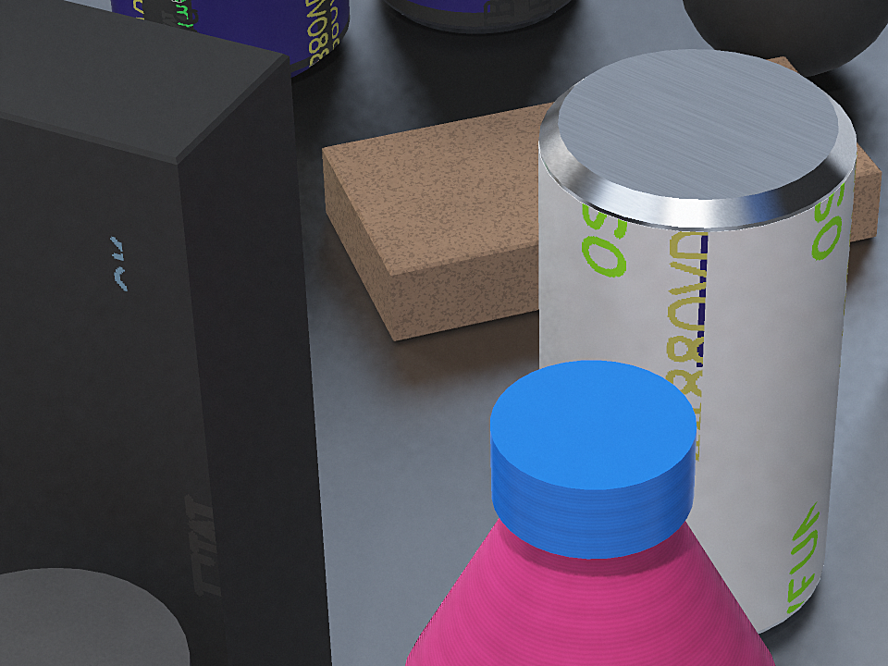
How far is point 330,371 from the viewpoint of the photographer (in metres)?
0.693

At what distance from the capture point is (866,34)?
2.539 feet

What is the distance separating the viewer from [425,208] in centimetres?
71.1

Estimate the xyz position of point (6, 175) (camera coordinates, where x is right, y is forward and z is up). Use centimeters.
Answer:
(-7.7, 47.4, 2.8)

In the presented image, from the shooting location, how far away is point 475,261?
694 mm

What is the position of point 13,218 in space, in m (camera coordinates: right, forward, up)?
(-0.077, 0.479, 0.020)

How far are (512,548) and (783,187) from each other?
163mm

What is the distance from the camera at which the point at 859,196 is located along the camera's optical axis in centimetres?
72.3

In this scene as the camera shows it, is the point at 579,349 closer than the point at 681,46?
Yes

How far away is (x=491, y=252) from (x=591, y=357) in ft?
0.440

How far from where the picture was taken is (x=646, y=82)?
0.570 m

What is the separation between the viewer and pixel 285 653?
0.547m

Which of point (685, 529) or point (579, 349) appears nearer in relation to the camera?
point (685, 529)

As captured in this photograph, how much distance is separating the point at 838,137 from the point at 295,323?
0.123m

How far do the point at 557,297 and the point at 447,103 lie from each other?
0.237 m

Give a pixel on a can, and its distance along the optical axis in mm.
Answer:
[712, 284], 542 mm

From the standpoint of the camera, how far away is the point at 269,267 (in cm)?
49.5

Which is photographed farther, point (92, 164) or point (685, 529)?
point (92, 164)
